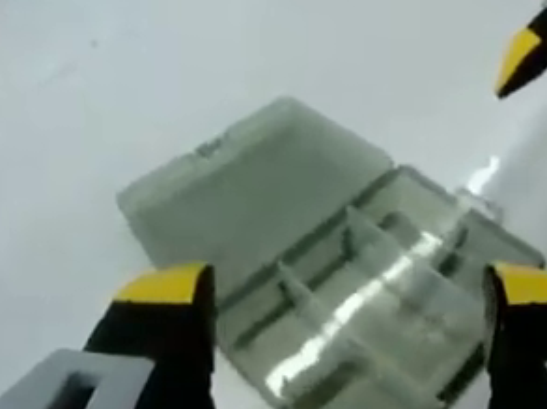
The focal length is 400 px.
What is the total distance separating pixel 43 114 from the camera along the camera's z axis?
0.382 m

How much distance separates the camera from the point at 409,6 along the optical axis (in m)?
0.456

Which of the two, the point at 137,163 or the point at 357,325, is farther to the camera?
the point at 137,163

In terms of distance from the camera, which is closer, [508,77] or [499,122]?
[508,77]

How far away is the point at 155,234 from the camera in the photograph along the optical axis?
267 mm

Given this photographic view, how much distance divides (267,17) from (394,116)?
0.229m

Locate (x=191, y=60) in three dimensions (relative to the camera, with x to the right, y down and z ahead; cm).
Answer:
(-9.5, -15.4, 41.5)

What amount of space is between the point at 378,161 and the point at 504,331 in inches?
7.99

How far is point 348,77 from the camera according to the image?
37.5 cm

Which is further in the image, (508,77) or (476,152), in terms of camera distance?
(476,152)

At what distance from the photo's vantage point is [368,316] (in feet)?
0.793

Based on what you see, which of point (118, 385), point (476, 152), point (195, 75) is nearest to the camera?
point (118, 385)

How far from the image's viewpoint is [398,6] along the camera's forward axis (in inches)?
18.01

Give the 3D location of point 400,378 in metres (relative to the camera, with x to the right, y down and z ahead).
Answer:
(0.056, 0.088, 0.173)

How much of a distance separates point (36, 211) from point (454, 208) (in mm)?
331

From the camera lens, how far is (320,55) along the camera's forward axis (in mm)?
402

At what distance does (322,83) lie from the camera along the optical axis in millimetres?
374

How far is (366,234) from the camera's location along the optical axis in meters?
0.231

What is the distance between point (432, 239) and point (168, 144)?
0.758 ft

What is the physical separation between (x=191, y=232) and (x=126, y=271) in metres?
0.061

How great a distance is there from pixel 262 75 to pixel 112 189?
188 mm

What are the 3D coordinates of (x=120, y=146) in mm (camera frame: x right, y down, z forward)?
(-142, -46, 346)

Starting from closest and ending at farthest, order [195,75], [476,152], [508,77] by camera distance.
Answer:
[508,77] → [476,152] → [195,75]
